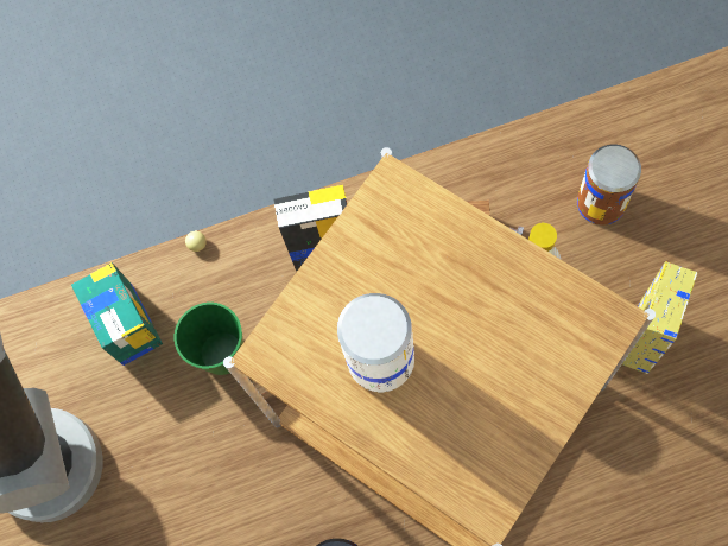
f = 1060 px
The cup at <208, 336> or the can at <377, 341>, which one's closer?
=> The can.
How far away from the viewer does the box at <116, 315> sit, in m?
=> ~1.33 metres.
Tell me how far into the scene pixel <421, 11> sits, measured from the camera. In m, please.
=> ~2.45 metres.
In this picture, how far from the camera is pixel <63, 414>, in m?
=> ~1.36 metres.
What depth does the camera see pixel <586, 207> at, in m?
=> ~1.40 metres.
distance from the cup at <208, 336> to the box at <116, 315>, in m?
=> ~0.13 metres.
